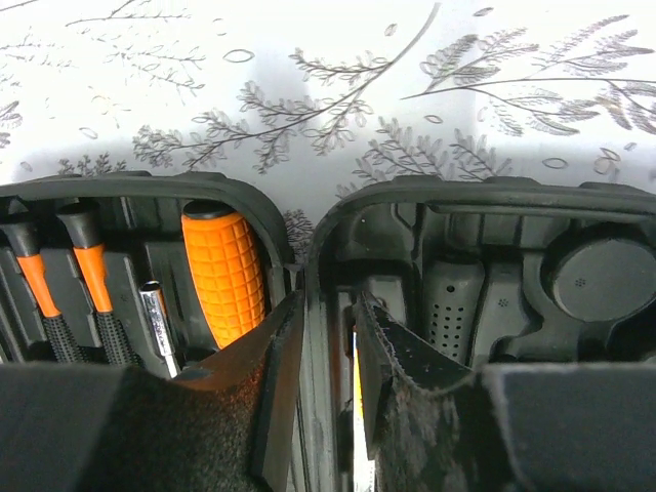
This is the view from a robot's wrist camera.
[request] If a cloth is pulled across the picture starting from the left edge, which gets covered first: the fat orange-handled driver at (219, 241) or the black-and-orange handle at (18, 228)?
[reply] the black-and-orange handle
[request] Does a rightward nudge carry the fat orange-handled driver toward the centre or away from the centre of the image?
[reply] toward the centre
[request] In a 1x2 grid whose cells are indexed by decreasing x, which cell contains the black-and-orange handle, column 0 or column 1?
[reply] column 1
